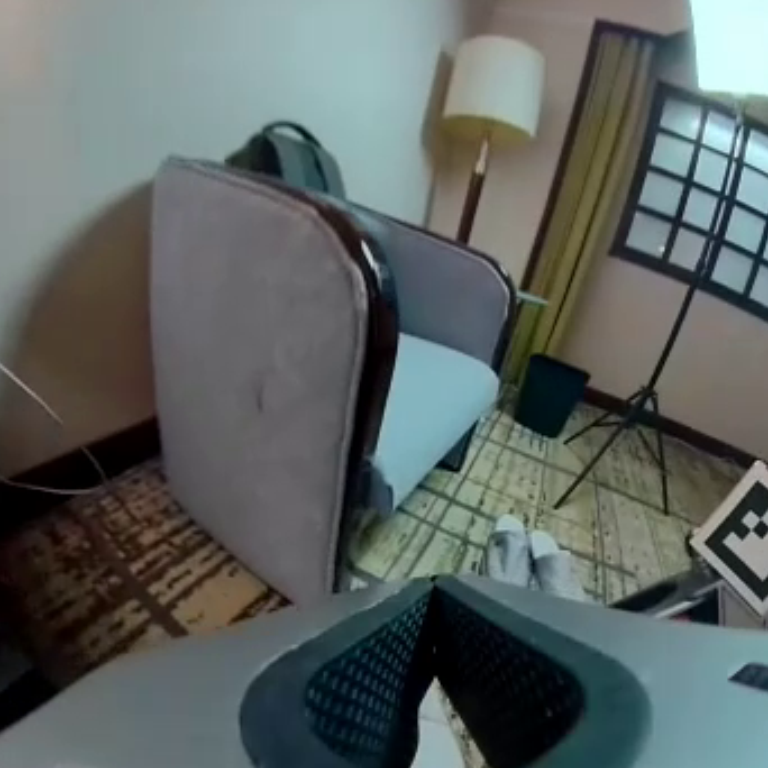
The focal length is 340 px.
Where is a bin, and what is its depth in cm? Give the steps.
Pixel: (551, 394)
Endpoints: (521, 388), (575, 406)
Size in pixels = √((575 - 521)² + (406 - 388)²) = 57 px
Actual size ≈ 25.1 cm
Depth = focal length · actual size / size in pixels = 340 · 25.1 / 57 = 149.7 cm
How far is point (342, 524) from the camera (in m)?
0.398
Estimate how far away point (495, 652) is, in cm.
7.5
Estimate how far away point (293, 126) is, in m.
0.561
